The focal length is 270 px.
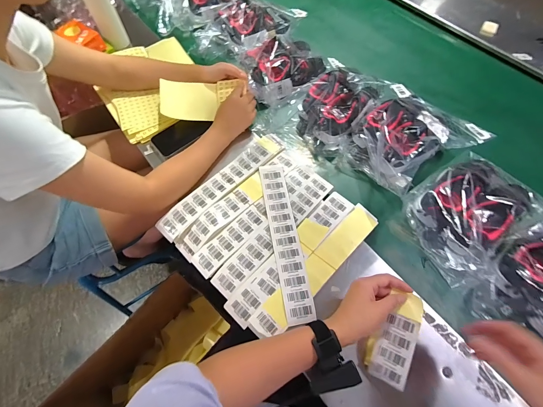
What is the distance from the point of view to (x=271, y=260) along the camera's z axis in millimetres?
502

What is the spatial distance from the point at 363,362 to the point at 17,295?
1.351 metres

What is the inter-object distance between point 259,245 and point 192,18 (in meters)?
0.779

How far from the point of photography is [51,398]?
0.643m

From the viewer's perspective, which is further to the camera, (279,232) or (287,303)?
(279,232)

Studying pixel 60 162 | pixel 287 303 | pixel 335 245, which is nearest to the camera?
pixel 60 162

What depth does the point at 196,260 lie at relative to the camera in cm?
51.5

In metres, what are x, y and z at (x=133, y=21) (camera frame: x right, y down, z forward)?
(-0.421, -0.555, 0.821)

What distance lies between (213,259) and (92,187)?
9.18 inches

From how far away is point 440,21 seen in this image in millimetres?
879

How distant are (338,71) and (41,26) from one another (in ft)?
2.050

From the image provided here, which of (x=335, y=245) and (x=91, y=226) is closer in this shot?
(x=335, y=245)

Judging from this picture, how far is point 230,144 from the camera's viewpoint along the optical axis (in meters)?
0.615

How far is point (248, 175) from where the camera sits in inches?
22.91

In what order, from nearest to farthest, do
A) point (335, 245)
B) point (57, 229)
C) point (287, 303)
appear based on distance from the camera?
1. point (287, 303)
2. point (335, 245)
3. point (57, 229)

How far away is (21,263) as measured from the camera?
0.576 m

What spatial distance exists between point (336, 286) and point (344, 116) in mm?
378

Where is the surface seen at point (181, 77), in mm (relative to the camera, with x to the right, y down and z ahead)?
(-224, -312, 668)

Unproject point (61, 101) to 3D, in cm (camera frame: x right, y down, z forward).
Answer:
(-87.2, -42.4, 111.8)

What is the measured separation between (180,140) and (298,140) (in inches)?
12.47

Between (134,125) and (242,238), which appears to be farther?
(134,125)

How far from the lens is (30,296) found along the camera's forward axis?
1.103 meters

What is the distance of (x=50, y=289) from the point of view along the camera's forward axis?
3.669ft
